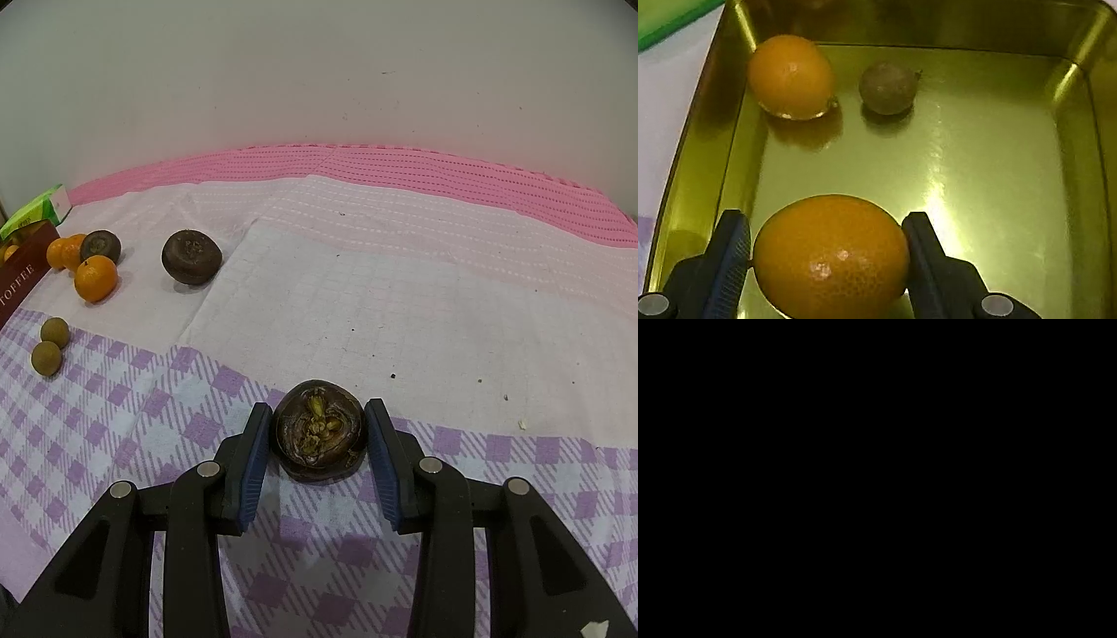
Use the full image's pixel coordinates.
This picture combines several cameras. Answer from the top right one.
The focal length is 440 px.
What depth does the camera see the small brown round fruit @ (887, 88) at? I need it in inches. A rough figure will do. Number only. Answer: 7
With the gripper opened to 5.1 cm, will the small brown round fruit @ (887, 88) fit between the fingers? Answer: Yes.
